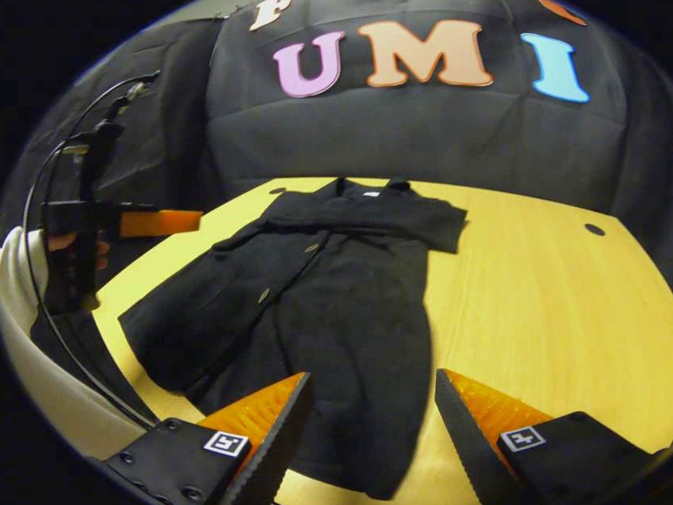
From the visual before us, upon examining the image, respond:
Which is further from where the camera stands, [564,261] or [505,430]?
[564,261]

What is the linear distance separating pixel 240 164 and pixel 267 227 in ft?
2.363

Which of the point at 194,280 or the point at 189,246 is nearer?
the point at 194,280

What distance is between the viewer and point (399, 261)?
325 mm

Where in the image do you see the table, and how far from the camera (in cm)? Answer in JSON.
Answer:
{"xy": [557, 298], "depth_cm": 23.7}

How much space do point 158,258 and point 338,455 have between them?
539mm

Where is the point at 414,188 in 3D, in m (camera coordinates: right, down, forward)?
(0.196, -0.195, 0.645)

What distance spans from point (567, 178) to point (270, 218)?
0.755 m

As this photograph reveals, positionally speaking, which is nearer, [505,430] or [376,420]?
[505,430]

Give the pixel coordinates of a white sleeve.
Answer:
(36,360)

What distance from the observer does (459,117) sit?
0.577m

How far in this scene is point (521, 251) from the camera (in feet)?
1.117

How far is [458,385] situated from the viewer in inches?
4.05

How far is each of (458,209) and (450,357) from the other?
13.23 inches

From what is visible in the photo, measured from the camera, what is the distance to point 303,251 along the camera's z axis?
0.374 meters

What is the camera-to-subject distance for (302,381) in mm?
124

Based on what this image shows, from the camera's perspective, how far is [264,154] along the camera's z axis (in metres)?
0.925

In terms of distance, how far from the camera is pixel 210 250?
1.371 ft

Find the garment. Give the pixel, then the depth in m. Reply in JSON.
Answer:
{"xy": [335, 298], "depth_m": 0.284}

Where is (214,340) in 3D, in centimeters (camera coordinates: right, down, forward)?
(-13.4, 10.0, 24.5)
